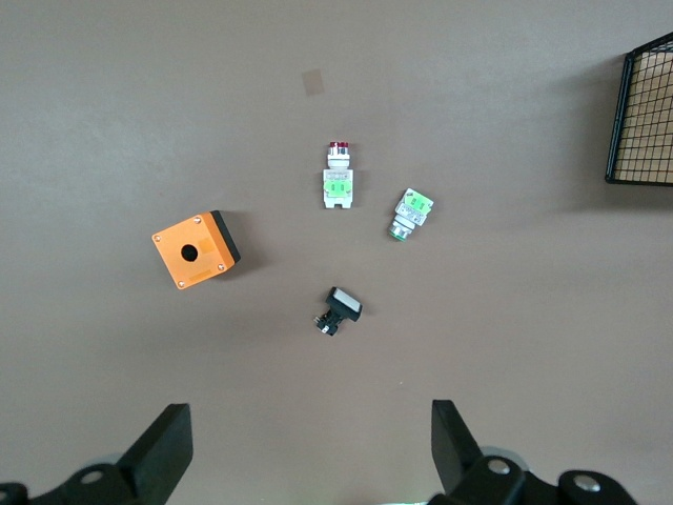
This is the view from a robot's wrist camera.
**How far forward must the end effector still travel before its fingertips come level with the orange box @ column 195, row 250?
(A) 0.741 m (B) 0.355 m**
B

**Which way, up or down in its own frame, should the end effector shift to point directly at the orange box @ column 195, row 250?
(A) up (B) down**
A

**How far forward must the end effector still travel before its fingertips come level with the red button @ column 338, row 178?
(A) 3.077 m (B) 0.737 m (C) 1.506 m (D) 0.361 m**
D

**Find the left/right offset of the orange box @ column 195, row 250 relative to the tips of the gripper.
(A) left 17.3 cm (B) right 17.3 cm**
A

